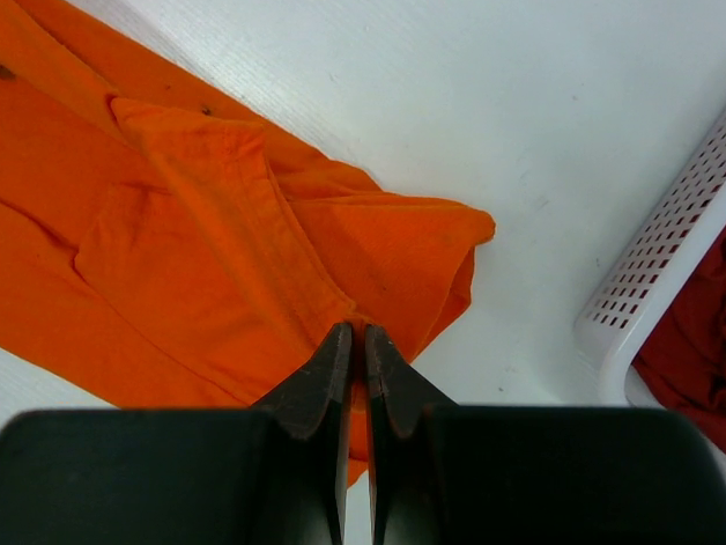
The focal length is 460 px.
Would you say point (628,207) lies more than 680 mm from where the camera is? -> no
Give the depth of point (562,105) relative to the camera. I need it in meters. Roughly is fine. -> about 0.32 m
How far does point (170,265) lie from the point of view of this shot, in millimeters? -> about 301 mm
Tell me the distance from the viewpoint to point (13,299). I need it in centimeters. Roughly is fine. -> about 29 cm
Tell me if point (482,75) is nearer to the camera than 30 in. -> yes
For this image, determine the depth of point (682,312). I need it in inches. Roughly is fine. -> about 12 in
